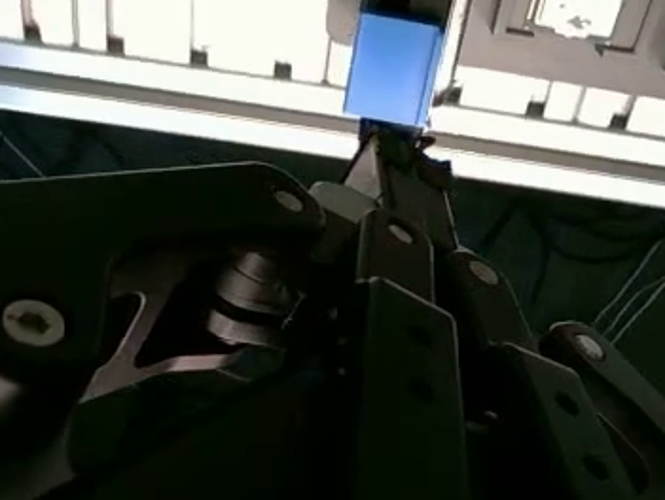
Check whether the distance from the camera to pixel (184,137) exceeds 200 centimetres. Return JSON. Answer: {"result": false}
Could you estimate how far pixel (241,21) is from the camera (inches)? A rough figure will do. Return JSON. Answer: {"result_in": 13}
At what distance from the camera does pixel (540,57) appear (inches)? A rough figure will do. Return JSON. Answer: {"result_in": 13}
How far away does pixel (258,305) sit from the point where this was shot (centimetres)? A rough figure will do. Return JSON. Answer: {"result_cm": 11}
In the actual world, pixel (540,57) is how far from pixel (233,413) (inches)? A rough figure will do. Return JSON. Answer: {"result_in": 11}
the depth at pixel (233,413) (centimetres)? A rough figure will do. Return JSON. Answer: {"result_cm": 8}
